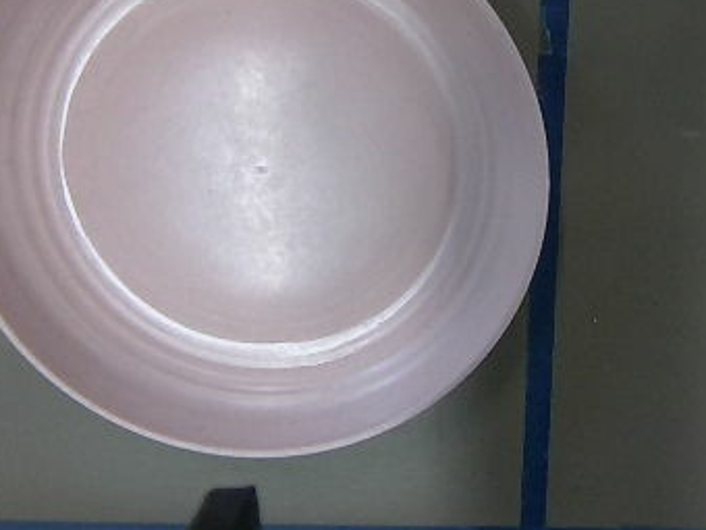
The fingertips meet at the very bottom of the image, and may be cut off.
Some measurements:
Approach-axis distance from fingertips to the pink plate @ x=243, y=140, please.
0.188 m
Can you see if the pink plate is left of the fingertips?
Yes
In the eye-in-hand camera, how far vertically is the pink plate from the gripper's approach line?
0.043 m up
